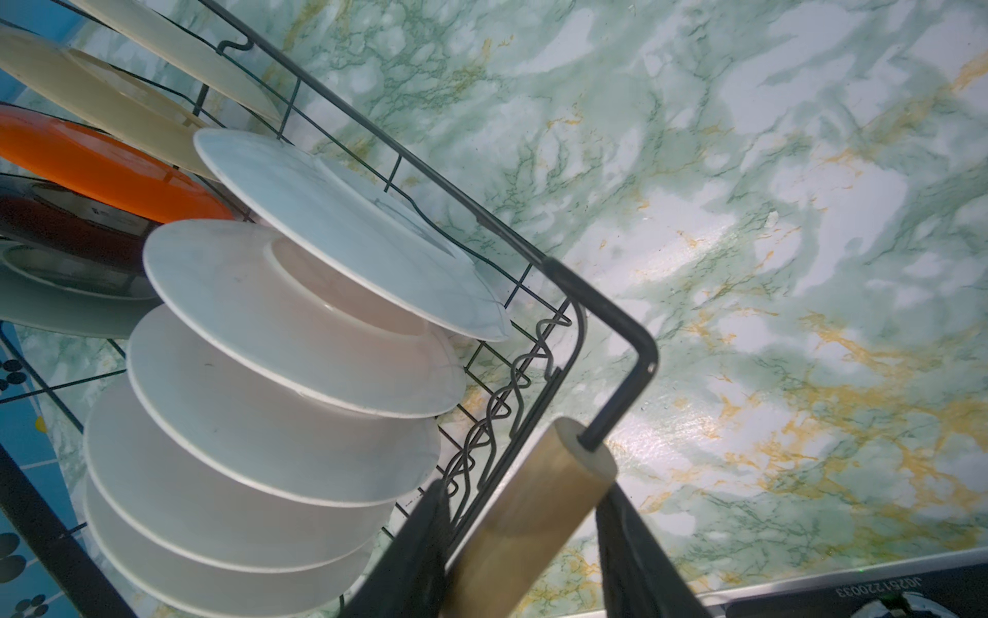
Operator: Is the white plate at (217, 301) farther right than the robot hand?
A) Yes B) No
Robot: B
Operator: Is 10 cm of forward travel enough to carry the fingertips beyond the point where they line up with the white plate at (217, 301)?
A) No B) Yes
Robot: B
Operator: Given the pale plate at (231, 526), is the white plate at (217, 301) down or up from it in the picture?
A) up B) down
Robot: A
Operator: In this photo, is the pale plate at (231, 526) on the left or the right side of the gripper?
A) right B) left
Robot: B
